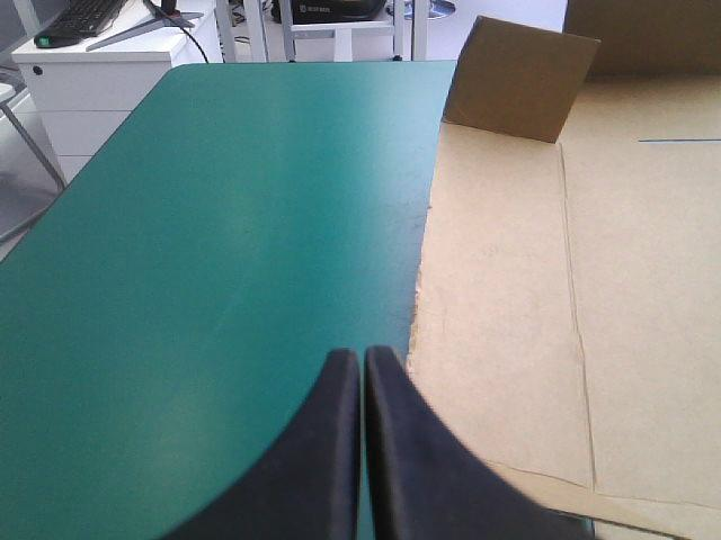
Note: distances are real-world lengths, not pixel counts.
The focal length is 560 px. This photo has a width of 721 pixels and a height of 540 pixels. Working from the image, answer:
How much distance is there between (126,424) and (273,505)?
0.925 ft

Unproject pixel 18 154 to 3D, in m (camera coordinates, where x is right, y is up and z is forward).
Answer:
(-1.266, 0.330, 2.114)

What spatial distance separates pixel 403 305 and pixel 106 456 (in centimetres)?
19.5

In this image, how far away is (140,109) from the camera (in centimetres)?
64.3

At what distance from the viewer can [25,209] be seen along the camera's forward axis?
5.993ft

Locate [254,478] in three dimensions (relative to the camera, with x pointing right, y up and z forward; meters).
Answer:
(-0.013, -0.030, 0.072)

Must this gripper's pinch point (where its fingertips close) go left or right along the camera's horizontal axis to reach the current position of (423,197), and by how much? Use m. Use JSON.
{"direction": "right", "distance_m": 0.057}

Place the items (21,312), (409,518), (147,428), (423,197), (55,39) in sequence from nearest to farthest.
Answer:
(409,518)
(147,428)
(21,312)
(423,197)
(55,39)

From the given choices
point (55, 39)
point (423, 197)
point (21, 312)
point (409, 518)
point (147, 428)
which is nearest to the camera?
point (409, 518)

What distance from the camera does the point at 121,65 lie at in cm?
139.2

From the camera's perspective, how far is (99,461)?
0.294 metres

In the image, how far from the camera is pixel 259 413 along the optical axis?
31.3cm

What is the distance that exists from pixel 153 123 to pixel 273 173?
7.27 inches

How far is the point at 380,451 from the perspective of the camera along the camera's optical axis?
0.082 m

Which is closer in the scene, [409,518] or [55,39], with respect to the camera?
[409,518]

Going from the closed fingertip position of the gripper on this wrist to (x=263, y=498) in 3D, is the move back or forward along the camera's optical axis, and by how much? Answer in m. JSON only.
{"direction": "back", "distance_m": 0.054}

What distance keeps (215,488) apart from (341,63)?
0.586 meters

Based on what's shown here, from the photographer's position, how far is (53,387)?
1.094 feet

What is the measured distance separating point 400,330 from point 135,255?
0.705ft

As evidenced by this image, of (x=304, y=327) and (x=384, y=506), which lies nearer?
(x=384, y=506)

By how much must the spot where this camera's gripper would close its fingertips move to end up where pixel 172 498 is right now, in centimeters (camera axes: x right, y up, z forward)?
(-9.2, -9.5, 15.7)

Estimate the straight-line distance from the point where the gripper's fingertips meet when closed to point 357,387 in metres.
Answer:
0.023

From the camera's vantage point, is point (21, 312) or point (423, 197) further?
point (423, 197)

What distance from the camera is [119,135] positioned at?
593 millimetres

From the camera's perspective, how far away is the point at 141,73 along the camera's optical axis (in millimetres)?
1407

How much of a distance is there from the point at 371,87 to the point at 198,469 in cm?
50.0

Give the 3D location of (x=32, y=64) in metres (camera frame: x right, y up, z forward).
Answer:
(-0.794, 0.437, 1.381)
